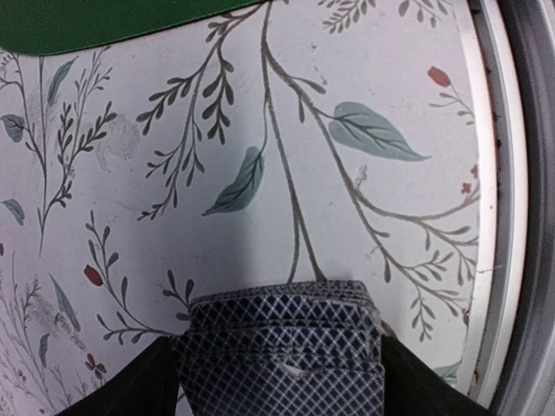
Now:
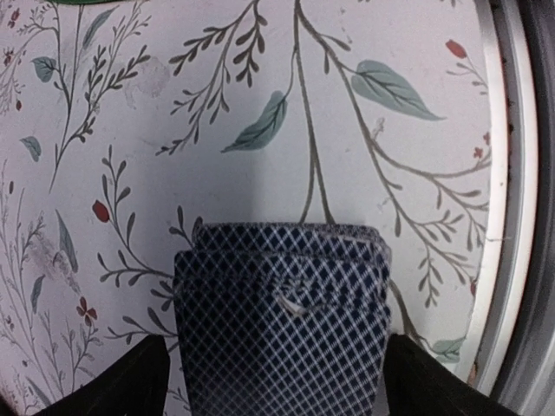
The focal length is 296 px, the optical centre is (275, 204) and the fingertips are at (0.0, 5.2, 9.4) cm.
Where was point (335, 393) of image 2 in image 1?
out of view
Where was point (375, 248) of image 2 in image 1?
[362, 312]
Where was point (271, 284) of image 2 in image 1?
[267, 353]
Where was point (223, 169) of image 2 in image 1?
[206, 232]
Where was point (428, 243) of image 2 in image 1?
[419, 285]
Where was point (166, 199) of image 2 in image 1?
[155, 263]
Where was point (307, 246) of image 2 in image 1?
[298, 310]
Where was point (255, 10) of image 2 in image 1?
[219, 55]
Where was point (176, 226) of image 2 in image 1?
[169, 289]
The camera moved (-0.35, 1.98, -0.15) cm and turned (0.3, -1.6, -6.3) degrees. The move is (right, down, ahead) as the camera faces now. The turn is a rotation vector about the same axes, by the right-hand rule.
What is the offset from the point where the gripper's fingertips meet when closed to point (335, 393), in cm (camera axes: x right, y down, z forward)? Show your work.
Same point in image 1: out of view, so can't triangulate
Estimated depth ≈ 7.6 cm
Right of the camera ≈ 1.8 cm
Down from the camera ≈ 5.7 cm
From the fingertips = (right, down, depth) − fingertips = (1.8, 5.7, 7.6) − (0.0, 5.2, 9.4) = (1.8, 0.5, -1.8) cm
Is that point where the fingertips would close? yes
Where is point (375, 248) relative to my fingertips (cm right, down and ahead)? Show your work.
Same point in image 1: (362, 312)
Lens distortion: too large to triangulate
Estimated depth ≈ 7.4 cm
Right of the camera = (x − centre x) × depth / focal length = (375 − 275) × 7.4 / 296 = 2.5 cm
Down from the camera = (y − centre y) × depth / focal length = (248 − 204) × 7.4 / 296 = 1.1 cm
From the fingertips = (right, down, depth) − fingertips = (2.5, 1.1, 7.4) − (0.0, 5.2, 9.4) = (2.5, -4.1, -2.0) cm
Is that point where the fingertips would close? no
